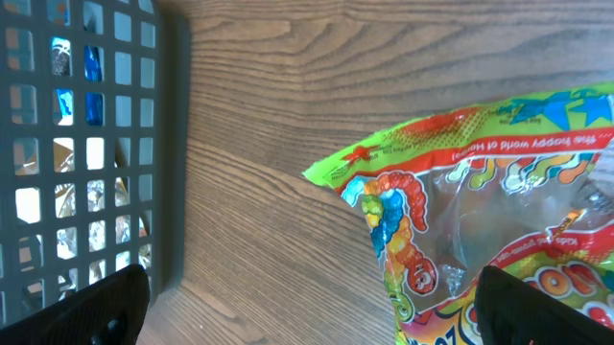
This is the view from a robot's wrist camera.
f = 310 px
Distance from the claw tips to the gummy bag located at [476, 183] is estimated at 88 millimeters.
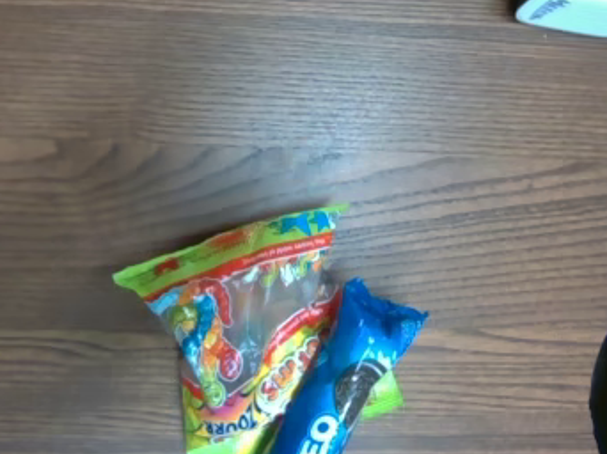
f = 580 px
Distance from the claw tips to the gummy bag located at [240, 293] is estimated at 238 millimeters.
